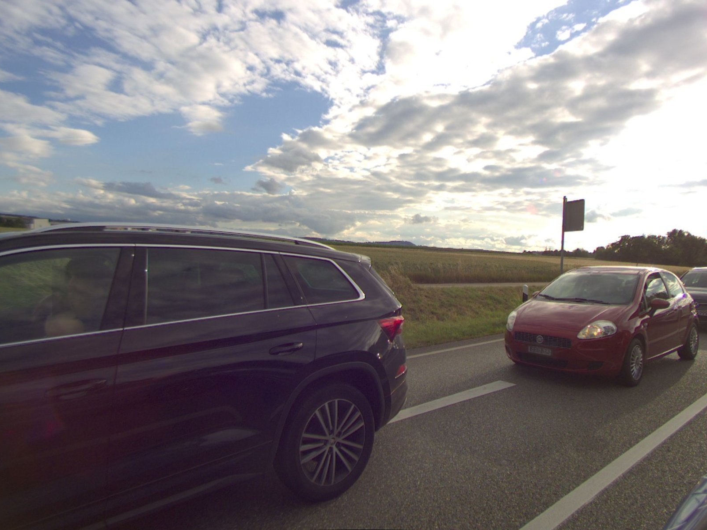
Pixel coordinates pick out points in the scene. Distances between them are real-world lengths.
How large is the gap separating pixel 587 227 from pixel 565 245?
910mm

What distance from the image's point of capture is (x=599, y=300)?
579 centimetres

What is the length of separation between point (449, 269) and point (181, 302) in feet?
67.2

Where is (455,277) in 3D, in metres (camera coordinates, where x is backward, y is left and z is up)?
(-21.53, -5.02, -0.60)

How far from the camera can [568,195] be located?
1475 centimetres

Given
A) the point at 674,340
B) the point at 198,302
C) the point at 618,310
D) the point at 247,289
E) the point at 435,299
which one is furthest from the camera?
the point at 435,299

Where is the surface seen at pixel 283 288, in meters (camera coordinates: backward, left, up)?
(-2.75, 0.44, -0.14)

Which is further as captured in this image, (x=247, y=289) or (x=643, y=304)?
(x=643, y=304)

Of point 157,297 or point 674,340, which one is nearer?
point 157,297

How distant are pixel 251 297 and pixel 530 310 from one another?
4.57m

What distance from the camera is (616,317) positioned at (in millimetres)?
5260

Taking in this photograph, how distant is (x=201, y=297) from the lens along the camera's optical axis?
2.45 metres

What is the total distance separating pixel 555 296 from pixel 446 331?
3.26 meters

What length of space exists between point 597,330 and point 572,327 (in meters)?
0.34

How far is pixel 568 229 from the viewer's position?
1483 cm

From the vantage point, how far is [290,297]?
277cm

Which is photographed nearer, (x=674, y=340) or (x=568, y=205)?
(x=674, y=340)

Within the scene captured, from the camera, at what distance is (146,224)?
235cm

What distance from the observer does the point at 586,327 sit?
5.35 metres

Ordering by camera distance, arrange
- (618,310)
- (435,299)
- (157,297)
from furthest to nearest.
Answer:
(435,299) → (618,310) → (157,297)

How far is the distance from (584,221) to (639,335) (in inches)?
390

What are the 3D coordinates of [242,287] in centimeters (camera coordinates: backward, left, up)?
(-294, 74, -14)

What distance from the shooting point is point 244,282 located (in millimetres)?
3030
